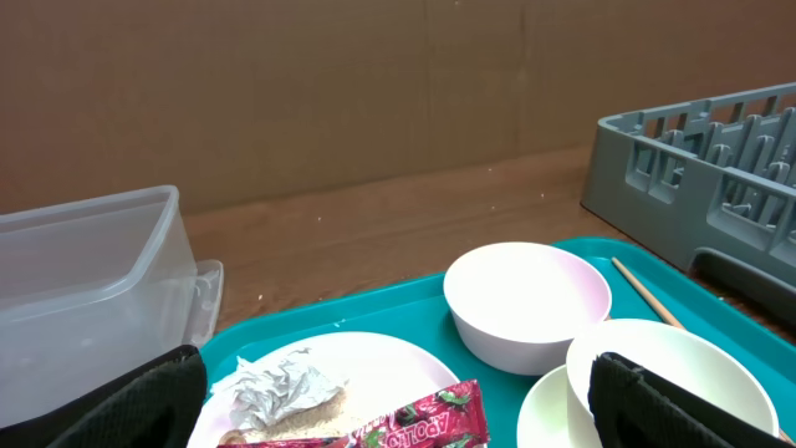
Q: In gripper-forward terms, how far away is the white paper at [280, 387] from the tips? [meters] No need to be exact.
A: about 0.11 meters
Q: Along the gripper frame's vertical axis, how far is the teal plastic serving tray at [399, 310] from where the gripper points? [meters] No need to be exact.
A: down: 0.16 meters
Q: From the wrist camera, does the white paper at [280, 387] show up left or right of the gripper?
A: left
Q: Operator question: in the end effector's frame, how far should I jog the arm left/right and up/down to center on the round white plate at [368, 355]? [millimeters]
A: left: 23 millimeters and down: 151 millimeters
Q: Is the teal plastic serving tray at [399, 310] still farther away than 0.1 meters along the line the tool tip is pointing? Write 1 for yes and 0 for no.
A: 1
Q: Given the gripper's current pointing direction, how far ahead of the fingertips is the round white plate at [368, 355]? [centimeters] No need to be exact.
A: about 16 centimeters
